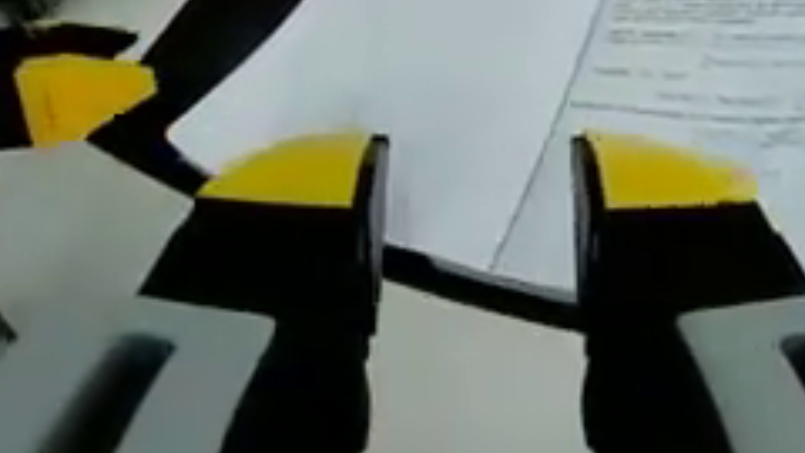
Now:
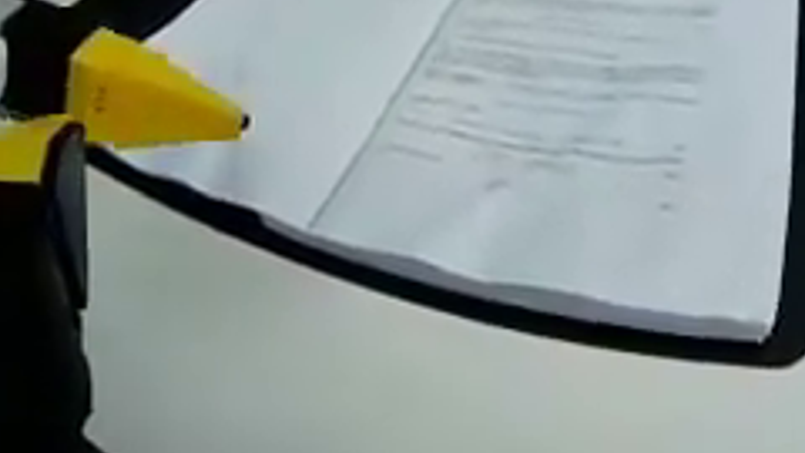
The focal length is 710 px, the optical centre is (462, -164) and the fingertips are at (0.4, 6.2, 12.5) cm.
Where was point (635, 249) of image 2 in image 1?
out of view
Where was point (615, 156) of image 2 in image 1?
out of view
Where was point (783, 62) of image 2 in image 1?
out of view
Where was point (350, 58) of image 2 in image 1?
[509, 33]
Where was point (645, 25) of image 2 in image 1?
out of view
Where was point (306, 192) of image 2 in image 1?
[485, 218]
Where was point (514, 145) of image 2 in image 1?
[738, 118]
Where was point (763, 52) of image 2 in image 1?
out of view
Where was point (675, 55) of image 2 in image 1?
out of view
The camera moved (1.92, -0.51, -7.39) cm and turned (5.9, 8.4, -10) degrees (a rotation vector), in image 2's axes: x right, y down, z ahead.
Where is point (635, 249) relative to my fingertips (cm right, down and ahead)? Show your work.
In image 1: out of view, so can't triangulate
Depth by eye ≈ 22.0 cm
Right of the camera ≈ 6.2 cm
Down from the camera ≈ 14.9 cm
From the fingertips = (right, down, depth) − fingertips = (6.2, 14.9, 22.0) − (0.4, 6.2, 12.5) = (5.8, 8.7, 9.5) cm
Would closing now pinch that exact spot? no
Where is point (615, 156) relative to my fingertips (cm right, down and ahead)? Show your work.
In image 1: out of view, so can't triangulate
Depth by eye ≈ 26.4 cm
Right of the camera ≈ 6.2 cm
Down from the camera ≈ 13.0 cm
From the fingertips = (right, down, depth) − fingertips = (6.2, 13.0, 26.4) − (0.4, 6.2, 12.5) = (5.8, 6.8, 13.9) cm
Would closing now pinch that exact spot? no
